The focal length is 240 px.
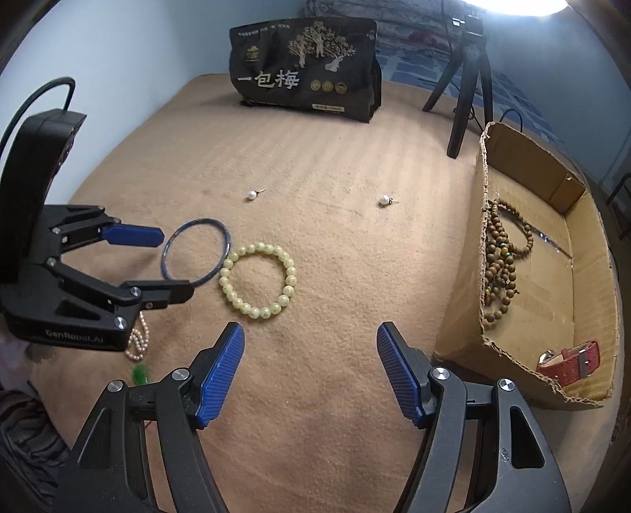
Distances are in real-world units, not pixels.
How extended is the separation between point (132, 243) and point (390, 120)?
0.342 m

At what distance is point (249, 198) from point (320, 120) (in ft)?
0.540

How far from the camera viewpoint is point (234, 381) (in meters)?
0.142

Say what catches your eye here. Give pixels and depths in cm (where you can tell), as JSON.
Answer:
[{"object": "red watch", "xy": [571, 359]}, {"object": "blue bangle", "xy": [198, 221]}, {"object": "cardboard box", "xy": [461, 315], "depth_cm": 11.0}, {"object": "green pendant", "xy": [140, 373], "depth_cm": 14.5}, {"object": "pearl necklace", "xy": [138, 343]}, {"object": "pale yellow bead bracelet", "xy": [290, 272]}]

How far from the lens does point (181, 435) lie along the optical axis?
0.046 meters

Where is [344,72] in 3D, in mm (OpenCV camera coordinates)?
(43, -240, 236)

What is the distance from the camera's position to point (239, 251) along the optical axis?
186 mm

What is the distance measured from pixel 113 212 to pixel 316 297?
0.289 metres

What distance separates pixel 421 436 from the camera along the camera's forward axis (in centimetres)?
11.3

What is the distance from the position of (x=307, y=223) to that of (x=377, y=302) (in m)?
0.086

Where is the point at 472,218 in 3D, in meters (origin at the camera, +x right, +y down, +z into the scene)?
(0.131, -0.036, 0.163)

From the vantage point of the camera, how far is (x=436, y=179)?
0.721ft

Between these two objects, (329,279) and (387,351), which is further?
(329,279)

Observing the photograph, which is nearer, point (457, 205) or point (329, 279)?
point (329, 279)

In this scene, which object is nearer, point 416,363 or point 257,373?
point 416,363

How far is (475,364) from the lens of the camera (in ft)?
0.336

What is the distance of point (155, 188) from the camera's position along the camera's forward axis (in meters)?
0.249

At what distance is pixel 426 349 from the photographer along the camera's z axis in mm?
142
